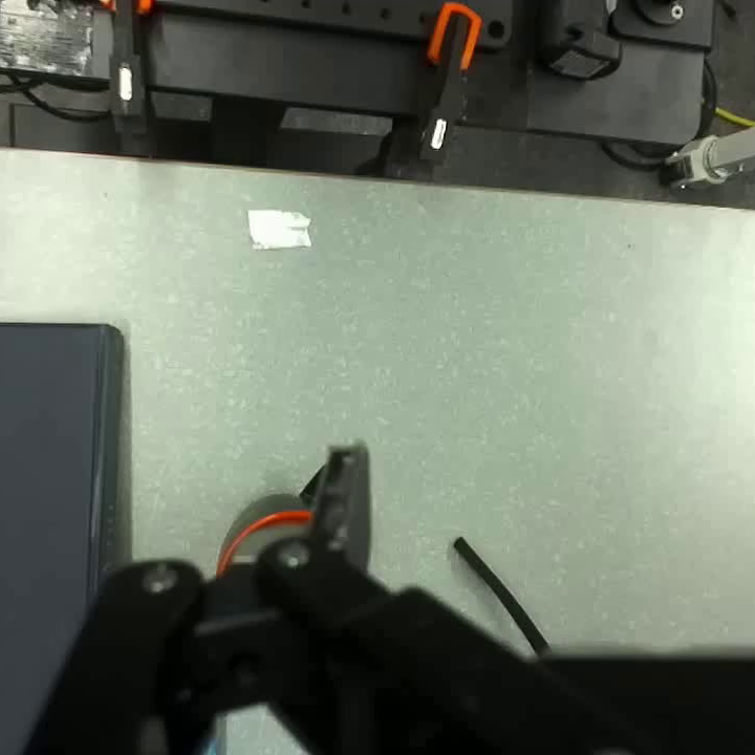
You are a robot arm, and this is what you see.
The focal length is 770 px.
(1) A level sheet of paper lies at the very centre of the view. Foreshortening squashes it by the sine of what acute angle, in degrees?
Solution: 78 degrees.
